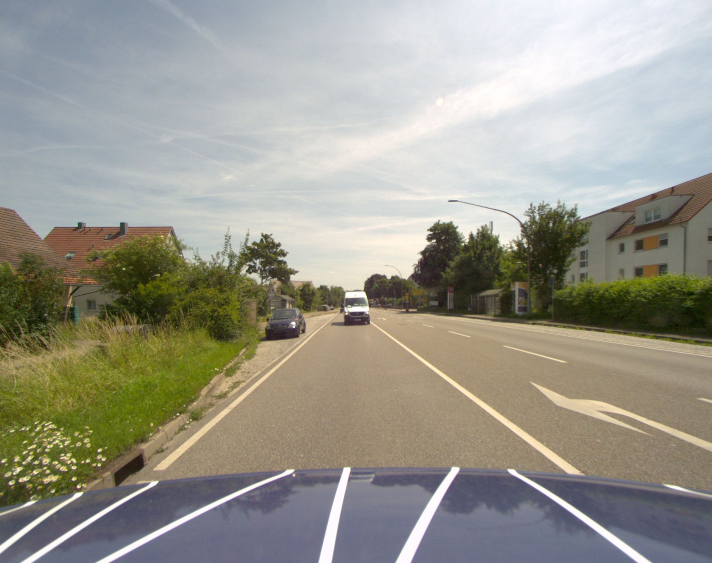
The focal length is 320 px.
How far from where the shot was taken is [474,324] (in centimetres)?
2170

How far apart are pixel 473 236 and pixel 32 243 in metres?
43.8

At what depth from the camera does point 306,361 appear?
31.8ft

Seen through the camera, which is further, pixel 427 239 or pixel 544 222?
pixel 427 239

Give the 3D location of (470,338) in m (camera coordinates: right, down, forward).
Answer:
(4.99, 2.52, 14.06)

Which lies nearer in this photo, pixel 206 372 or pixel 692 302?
pixel 206 372

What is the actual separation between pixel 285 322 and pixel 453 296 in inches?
1309

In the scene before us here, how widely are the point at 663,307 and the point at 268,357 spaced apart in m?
16.1

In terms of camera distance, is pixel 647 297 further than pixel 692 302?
Yes

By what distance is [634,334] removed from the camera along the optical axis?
13903mm

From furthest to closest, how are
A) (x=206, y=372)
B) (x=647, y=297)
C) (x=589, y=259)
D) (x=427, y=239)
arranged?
(x=427, y=239)
(x=589, y=259)
(x=647, y=297)
(x=206, y=372)

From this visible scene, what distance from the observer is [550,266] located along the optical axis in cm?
2808

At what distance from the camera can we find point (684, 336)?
12.6m

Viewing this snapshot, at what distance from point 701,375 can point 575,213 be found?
76.1ft

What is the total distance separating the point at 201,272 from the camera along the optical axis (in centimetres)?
1544

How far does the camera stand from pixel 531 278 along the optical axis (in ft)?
90.4

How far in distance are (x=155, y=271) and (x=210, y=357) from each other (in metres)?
9.27

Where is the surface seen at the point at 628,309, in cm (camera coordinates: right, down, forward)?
(1295, 140, 1559)

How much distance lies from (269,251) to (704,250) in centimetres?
3836

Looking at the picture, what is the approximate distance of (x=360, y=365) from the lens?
857 centimetres

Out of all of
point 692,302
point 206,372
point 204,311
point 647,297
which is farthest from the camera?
point 647,297

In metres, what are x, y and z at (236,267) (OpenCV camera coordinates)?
(-4.97, -0.52, 13.24)

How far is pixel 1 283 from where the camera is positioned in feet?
54.1
